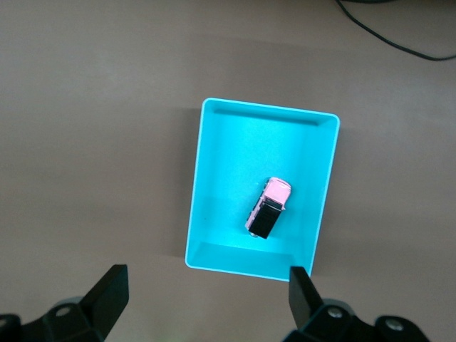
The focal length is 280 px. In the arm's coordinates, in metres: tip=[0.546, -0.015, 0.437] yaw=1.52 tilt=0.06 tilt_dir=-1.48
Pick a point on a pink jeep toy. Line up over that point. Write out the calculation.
Pink jeep toy: pixel (268, 215)
Going straight down, the gripper lands at: (233, 174)
Gap right in the image ≈ 0.070 m
Gap up in the image ≈ -0.079 m
Image right, in the arm's axes = (cos(yaw), sin(yaw)) = (cos(1.52), sin(1.52)) = (0.051, 0.999)
Image up, in the arm's axes = (-sin(yaw), cos(yaw)) = (-0.999, 0.051)
Move = gap right × image right + gap up × image up = 0.070 × (0.051, 0.999) + (-0.079) × (-0.999, 0.051) = (0.082, 0.066) m
Target = tip + move = (0.546, -0.015) + (0.082, 0.066) = (0.628, 0.051) m
Length of the move = √(0.082² + 0.066²) = 0.105 m
Lined up to begin with (within 0.02 m)? 0.105 ≥ 0.02, so no
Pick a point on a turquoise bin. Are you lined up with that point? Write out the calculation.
Turquoise bin: pixel (206, 178)
Going straight down, the gripper lands at: (233, 174)
Gap right in the image ≈ -0.059 m
Gap up in the image ≈ -0.007 m
Image right, in the arm's axes = (cos(yaw), sin(yaw)) = (cos(1.52), sin(1.52)) = (0.051, 0.999)
Image up, in the arm's axes = (-sin(yaw), cos(yaw)) = (-0.999, 0.051)
Move = gap right × image right + gap up × image up = -0.059 × (0.051, 0.999) + (-0.007) × (-0.999, 0.051) = (0.004, -0.059) m
Target = tip + move = (0.546, -0.015) + (0.004, -0.059) = (0.550, -0.074) m
Length of the move = √(0.004² + (-0.059)²) = 0.059 m
Lined up (within 0.02 m)? 0.059 ≥ 0.02, so no
